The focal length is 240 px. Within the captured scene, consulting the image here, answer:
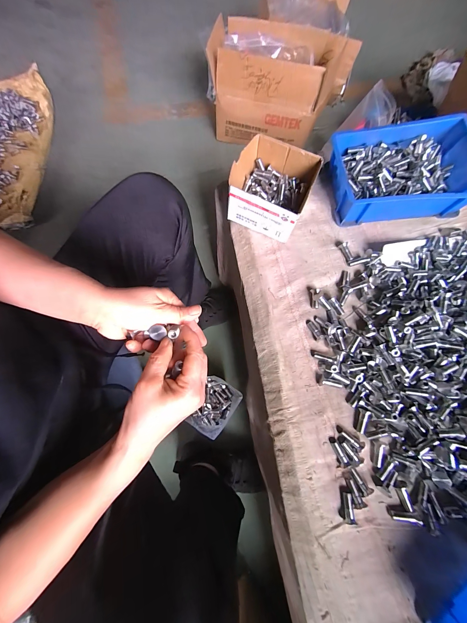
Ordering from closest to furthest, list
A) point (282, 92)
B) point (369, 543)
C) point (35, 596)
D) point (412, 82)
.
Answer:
point (35, 596) → point (369, 543) → point (282, 92) → point (412, 82)

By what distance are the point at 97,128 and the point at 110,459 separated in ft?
4.047

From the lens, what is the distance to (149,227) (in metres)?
0.374

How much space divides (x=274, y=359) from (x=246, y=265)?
18.5 cm

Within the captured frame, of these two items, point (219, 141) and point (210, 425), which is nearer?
point (210, 425)

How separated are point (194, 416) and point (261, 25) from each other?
1.237 meters

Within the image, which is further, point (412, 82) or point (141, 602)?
point (412, 82)

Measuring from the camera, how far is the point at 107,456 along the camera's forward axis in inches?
9.13

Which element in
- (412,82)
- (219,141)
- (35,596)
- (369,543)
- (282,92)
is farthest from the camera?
(412,82)

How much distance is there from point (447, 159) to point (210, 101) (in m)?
1.015

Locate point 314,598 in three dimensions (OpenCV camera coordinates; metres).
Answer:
(0.108, 0.384, 0.326)

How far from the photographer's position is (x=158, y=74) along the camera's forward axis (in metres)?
1.144

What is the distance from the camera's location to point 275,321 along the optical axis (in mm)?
427

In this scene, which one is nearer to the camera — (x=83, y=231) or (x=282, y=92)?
(x=83, y=231)

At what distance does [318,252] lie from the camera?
482 millimetres

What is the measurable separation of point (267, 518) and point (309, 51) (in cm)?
145.3

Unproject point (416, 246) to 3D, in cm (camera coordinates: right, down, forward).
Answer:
(36.1, -12.8, 48.2)

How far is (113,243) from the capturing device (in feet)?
1.210

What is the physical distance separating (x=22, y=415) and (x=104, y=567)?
0.185 m

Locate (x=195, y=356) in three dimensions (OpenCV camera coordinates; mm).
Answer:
(-39, 46, 249)

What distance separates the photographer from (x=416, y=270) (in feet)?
1.519

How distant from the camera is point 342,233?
0.495 metres

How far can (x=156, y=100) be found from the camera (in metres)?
1.066
